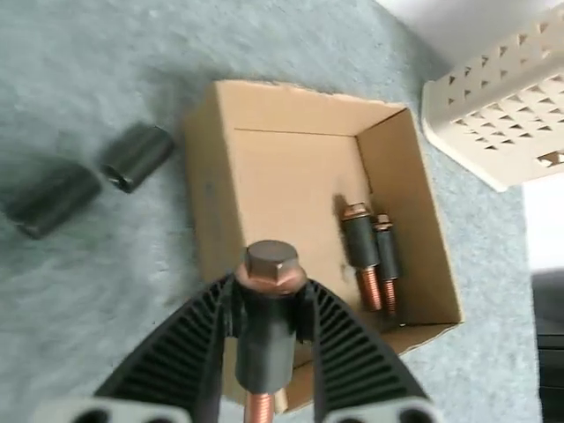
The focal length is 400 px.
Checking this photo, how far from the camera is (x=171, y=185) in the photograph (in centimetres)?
22.4

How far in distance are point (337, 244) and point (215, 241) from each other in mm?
110

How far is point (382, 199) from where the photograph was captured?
1.006 feet

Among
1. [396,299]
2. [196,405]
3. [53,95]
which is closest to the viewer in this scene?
[196,405]

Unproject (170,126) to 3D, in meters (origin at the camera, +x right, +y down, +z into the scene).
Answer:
(-0.072, -0.050, 0.234)

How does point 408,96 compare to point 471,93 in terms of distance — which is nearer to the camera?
point 471,93

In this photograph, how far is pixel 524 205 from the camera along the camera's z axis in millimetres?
491

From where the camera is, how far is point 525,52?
306 mm

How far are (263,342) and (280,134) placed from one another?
0.19 metres

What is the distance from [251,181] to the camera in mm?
257

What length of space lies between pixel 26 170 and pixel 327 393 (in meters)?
0.17

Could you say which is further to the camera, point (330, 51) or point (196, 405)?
point (330, 51)

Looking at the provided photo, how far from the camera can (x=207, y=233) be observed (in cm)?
21.0

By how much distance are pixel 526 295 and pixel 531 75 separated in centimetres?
25.1

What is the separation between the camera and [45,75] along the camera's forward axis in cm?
20.0

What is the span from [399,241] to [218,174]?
15.3 centimetres

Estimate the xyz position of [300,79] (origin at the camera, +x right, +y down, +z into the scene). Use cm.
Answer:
(0.6, -10.4, 31.3)

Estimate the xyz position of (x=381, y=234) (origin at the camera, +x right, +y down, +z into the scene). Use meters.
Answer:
(0.065, 0.017, 0.291)

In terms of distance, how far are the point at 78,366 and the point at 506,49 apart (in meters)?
0.36

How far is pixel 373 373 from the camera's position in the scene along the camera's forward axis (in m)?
0.09

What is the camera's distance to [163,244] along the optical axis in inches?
8.36

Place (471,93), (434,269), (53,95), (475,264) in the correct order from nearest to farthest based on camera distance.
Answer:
1. (53,95)
2. (434,269)
3. (471,93)
4. (475,264)

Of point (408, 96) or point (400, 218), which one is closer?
point (400, 218)
